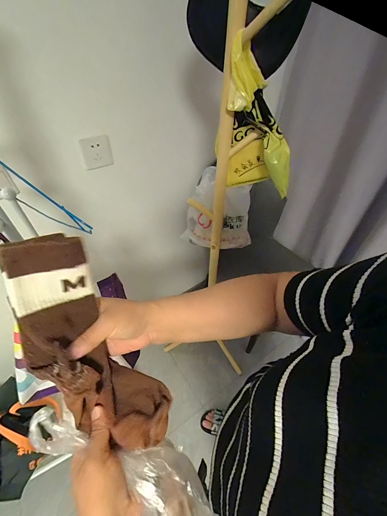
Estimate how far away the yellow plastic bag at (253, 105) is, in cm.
54.5
